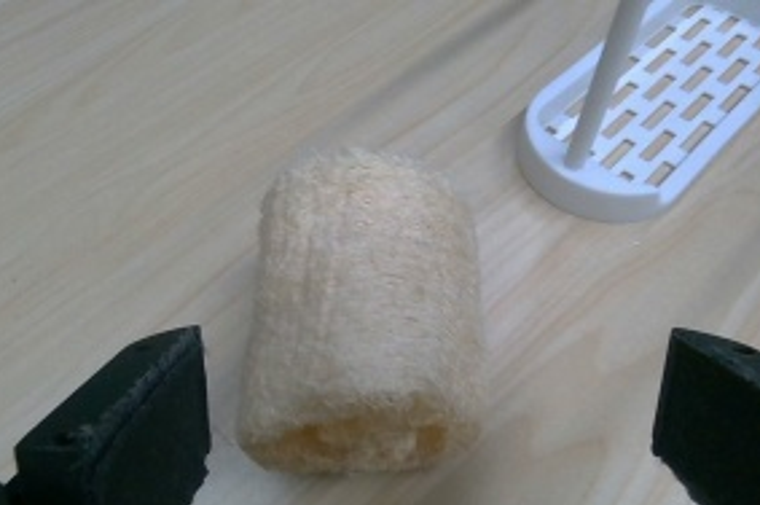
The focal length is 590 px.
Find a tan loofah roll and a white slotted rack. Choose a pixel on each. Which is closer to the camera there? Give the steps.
Tan loofah roll: at (369, 323), depth ≈ 12.9 cm
White slotted rack: at (672, 92), depth ≈ 25.0 cm
Depths: 12.9 < 25.0
Answer: tan loofah roll
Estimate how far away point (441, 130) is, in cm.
24.3
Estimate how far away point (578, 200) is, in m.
0.21
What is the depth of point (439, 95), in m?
0.25
